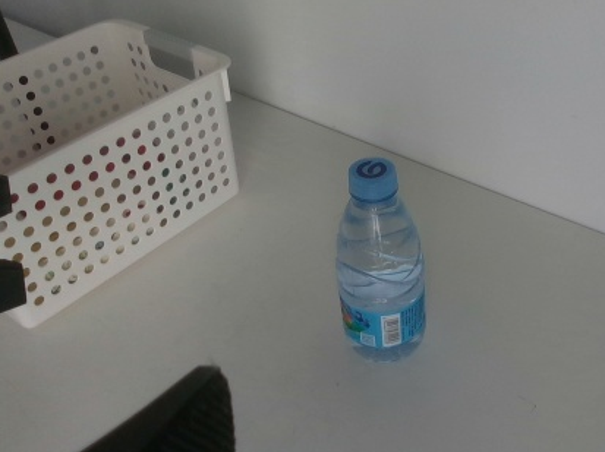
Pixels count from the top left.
Give the 3D distance separating the dustbin seen at x=90, y=161 and the bottle seen at x=381, y=258. I need it in mm. Return JSON.
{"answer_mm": 253}
depth of the bottle
I need it in mm. Return JSON.
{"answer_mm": 443}
Set the gripper width for the bottle: how wide is it? I need it in mm. Return JSON.
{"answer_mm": 59}
